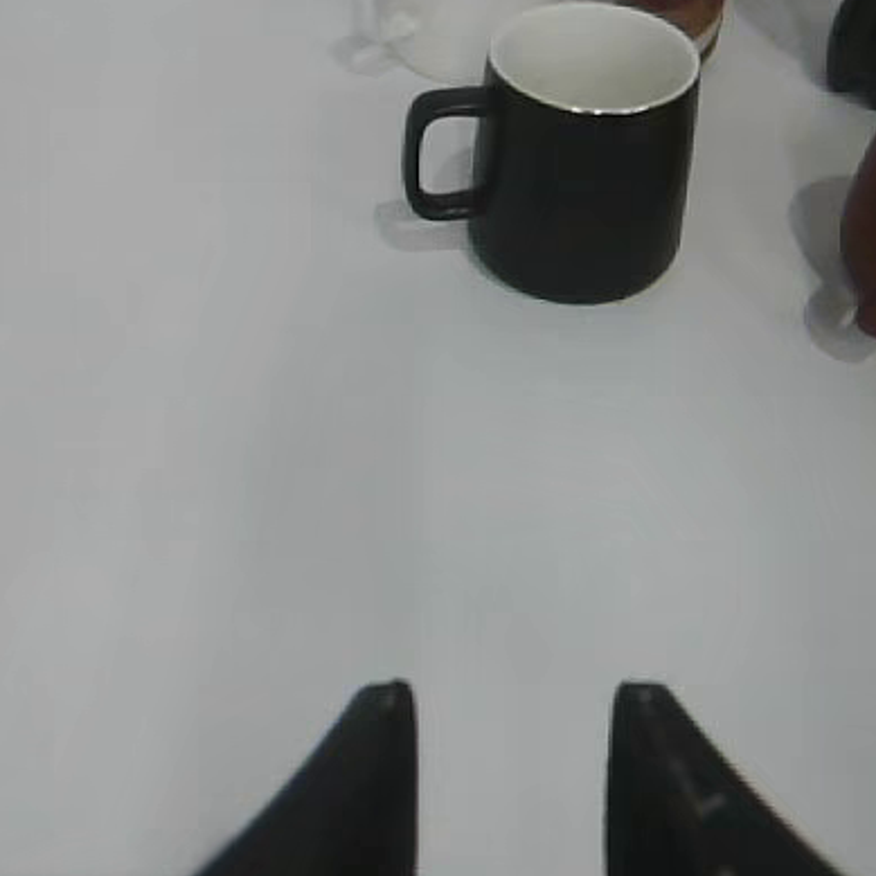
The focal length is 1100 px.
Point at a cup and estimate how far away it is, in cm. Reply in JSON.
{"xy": [573, 206], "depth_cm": 40.9}
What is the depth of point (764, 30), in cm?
61.7
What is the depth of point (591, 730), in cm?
32.0
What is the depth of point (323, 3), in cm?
61.7
